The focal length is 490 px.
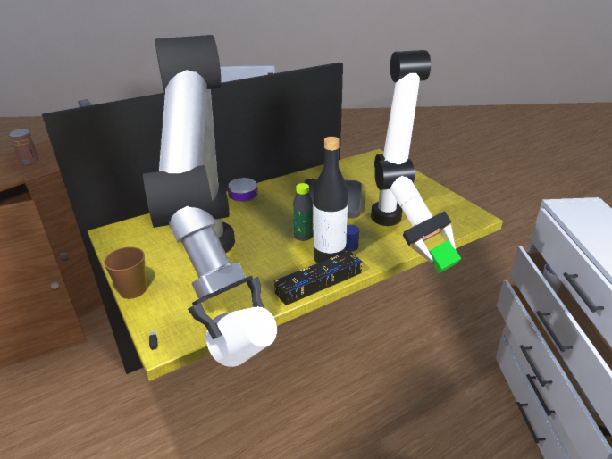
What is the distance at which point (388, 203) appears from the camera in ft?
4.099

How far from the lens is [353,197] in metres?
1.390

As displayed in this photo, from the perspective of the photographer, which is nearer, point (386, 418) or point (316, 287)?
point (316, 287)

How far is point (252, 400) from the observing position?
1790 millimetres

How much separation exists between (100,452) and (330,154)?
1.310 metres

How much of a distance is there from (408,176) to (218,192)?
1.390ft

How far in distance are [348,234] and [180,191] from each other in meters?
0.483

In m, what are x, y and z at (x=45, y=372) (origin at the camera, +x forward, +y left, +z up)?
(1.912, 1.001, -0.550)

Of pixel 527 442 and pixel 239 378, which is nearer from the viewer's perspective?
pixel 527 442

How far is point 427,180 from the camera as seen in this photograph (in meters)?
1.475

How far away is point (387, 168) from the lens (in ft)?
3.294

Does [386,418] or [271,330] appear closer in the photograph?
[271,330]

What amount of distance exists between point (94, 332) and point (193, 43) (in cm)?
161.4

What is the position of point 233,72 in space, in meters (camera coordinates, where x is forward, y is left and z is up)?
(2.353, 0.345, 0.752)

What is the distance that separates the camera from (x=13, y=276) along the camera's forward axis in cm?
176.1

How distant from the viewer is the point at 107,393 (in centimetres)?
182.8

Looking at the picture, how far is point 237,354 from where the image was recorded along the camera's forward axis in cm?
78.2
